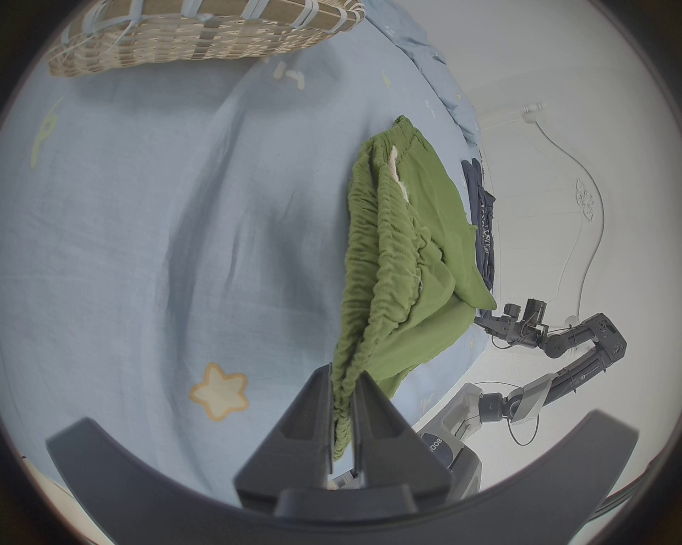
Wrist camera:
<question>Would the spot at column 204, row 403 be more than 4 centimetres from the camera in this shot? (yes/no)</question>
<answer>Yes.</answer>
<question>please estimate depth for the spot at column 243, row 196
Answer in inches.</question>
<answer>3.8 inches.</answer>
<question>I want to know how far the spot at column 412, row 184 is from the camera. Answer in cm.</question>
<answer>19.1 centimetres.</answer>
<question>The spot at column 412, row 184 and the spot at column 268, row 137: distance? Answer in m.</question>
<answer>0.158 metres.</answer>
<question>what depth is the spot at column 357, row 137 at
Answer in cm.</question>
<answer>15.9 centimetres.</answer>
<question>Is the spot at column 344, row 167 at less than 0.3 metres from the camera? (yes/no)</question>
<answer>Yes.</answer>
